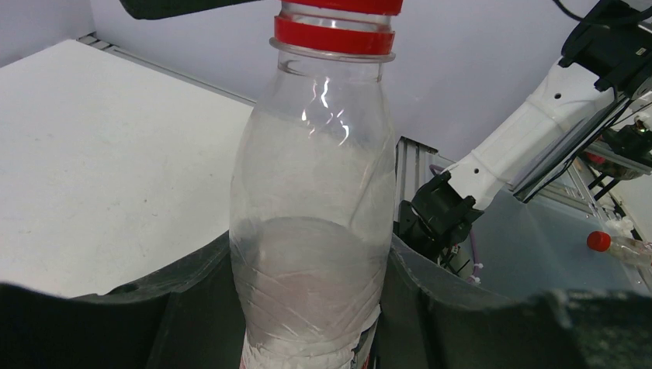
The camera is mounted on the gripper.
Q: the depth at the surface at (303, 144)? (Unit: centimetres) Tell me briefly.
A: Maybe 8.6 cm.
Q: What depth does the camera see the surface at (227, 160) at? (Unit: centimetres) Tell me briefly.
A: Close to 57.9 cm.
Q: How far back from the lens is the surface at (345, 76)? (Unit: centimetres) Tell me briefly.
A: That's 8.2 cm.
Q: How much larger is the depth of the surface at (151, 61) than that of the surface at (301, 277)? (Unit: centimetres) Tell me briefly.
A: Approximately 66.1 cm.
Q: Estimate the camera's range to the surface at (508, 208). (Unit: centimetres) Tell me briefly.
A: About 72.1 cm.
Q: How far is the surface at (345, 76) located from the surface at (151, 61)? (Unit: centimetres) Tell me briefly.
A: The distance is about 81.9 cm.
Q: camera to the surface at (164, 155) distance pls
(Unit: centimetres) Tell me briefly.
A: Somewhere near 54.5 cm.
